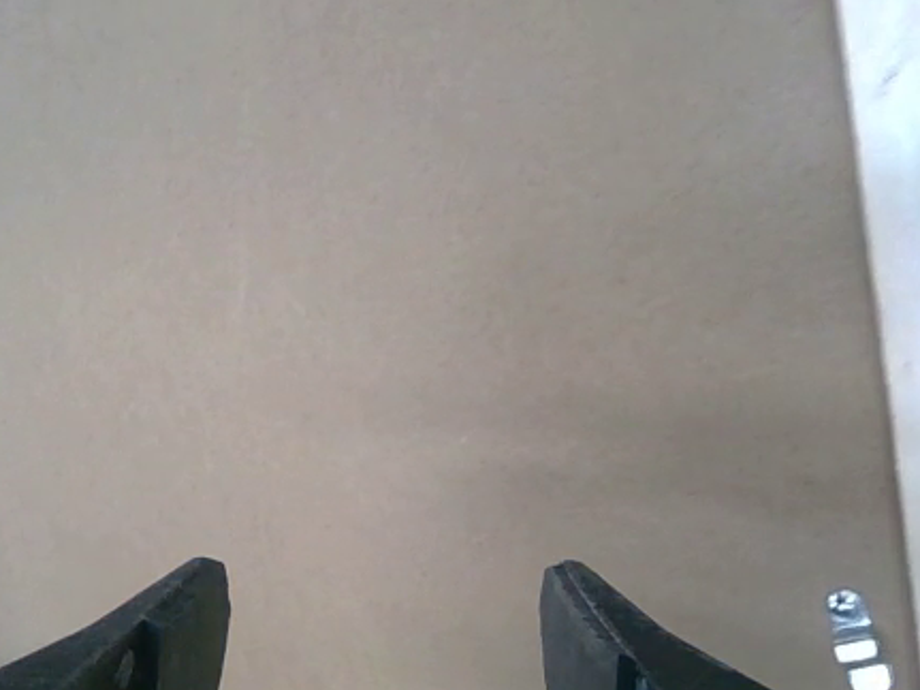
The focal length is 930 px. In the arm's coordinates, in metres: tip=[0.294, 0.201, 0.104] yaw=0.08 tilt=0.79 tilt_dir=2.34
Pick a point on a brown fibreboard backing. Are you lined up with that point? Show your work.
Brown fibreboard backing: pixel (314, 263)
Going straight down, the gripper lands at: (591, 452)
Gap right in the picture: about -0.080 m
Gap up in the picture: about 0.042 m
Picture right, in the arm's axes = (cos(yaw), sin(yaw)) = (cos(0.08), sin(0.08)) = (0.997, 0.080)
Picture up, in the arm's axes = (-sin(yaw), cos(yaw)) = (-0.080, 0.997)
Move = gap right * picture right + gap up * picture up = -0.080 * (0.997, 0.080) + 0.042 * (-0.080, 0.997) = (-0.083, 0.035) m
New position = tip + move = (0.294, 0.201) + (-0.083, 0.035) = (0.211, 0.236) m
Distance to move = sqrt((-0.083)^2 + 0.035^2) = 0.090 m
Lined up (within 0.02 m)? 0.090 >= 0.02, so no
